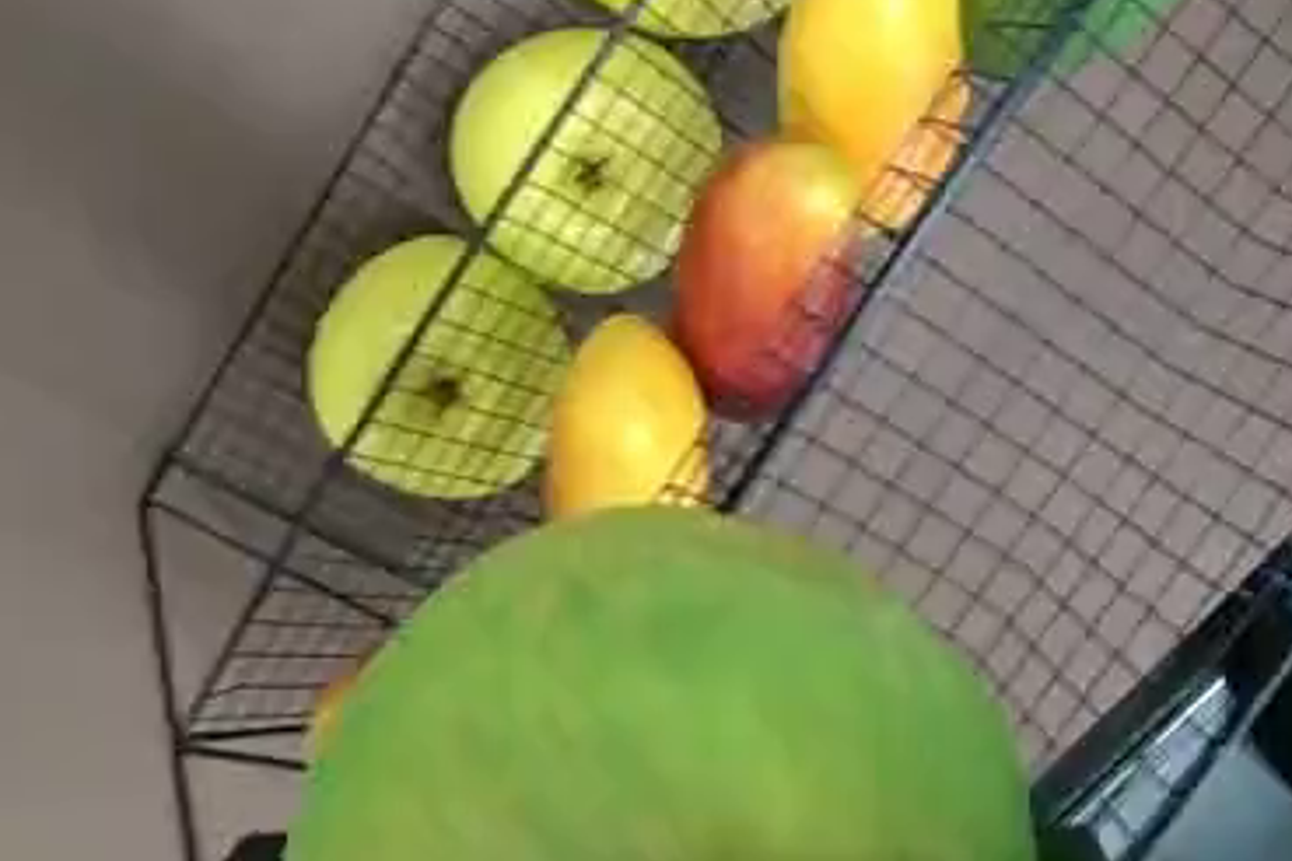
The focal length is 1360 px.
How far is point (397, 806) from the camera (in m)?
0.114
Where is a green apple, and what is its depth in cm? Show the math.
Position in the image: (596, 211)
Opposite edges: (525, 269), (632, 36)
Size in pixels = sqrt((632 - 525)^2 + (269 - 36)^2) = 256 px
True size: about 10.2 cm
Depth = focal length * true size / size in pixels = 1360 * 10.2 / 256 = 54.2 cm
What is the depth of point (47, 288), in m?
0.587
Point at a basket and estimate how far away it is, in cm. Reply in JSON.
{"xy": [1244, 229], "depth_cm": 72.0}
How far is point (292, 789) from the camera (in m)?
0.678
